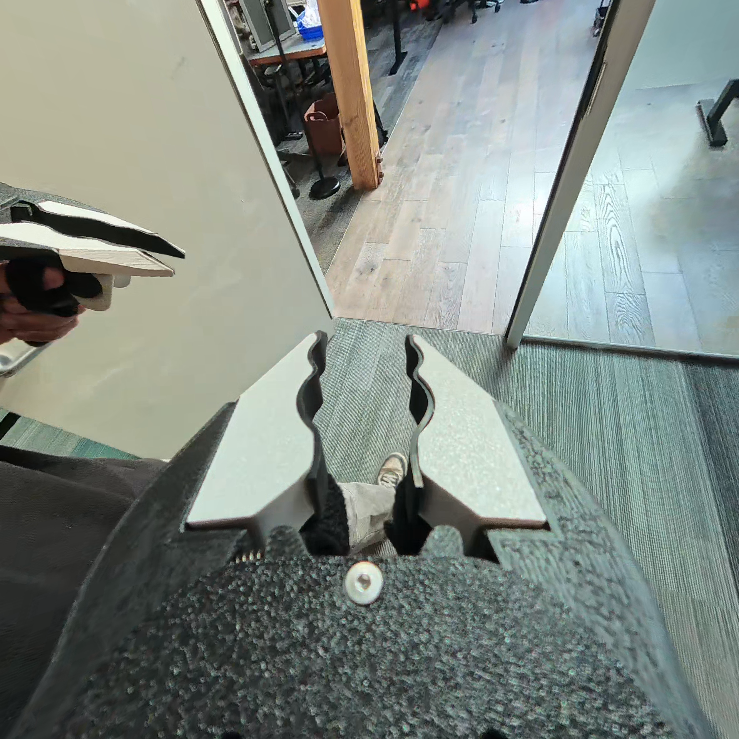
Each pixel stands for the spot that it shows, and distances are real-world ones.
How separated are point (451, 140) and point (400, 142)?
16.76 inches

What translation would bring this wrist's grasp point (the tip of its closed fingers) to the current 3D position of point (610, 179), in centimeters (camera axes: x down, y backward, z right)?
(-117.3, -178.7, 150.9)

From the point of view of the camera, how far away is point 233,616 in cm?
4.6

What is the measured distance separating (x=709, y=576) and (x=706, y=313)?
1.084 meters

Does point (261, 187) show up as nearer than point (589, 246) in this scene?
Yes

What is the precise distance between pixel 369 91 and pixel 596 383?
6.959ft

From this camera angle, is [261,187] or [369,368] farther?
[369,368]

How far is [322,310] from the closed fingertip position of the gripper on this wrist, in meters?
1.413

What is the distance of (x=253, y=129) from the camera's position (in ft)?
3.219

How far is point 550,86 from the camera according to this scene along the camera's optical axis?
8.854ft

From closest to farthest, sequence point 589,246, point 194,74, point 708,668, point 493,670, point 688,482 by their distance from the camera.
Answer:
point 493,670, point 194,74, point 708,668, point 688,482, point 589,246

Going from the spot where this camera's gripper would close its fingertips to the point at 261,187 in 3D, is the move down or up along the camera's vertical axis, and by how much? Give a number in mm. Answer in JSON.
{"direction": "up", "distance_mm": 568}

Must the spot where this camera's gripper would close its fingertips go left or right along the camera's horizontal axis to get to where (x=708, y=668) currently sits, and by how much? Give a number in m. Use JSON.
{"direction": "right", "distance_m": 0.929}

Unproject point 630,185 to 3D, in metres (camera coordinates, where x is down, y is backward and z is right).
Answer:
(-1.119, -1.883, 1.586)

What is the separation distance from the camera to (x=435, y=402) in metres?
0.094

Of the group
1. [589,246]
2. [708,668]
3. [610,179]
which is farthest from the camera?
[610,179]

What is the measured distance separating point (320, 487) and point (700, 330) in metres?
1.929

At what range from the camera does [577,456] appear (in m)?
1.181

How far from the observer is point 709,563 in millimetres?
960

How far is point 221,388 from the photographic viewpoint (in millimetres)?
1152

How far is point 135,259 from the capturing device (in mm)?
234

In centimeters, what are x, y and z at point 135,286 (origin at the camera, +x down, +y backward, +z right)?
(-21.0, -78.7, -59.4)

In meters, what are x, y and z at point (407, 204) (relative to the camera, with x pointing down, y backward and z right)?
(-1.150, -2.167, 0.268)

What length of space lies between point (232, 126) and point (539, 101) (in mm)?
2968

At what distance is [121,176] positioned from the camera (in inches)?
27.06

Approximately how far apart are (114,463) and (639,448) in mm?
1537

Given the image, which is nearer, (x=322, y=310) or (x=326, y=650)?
(x=326, y=650)
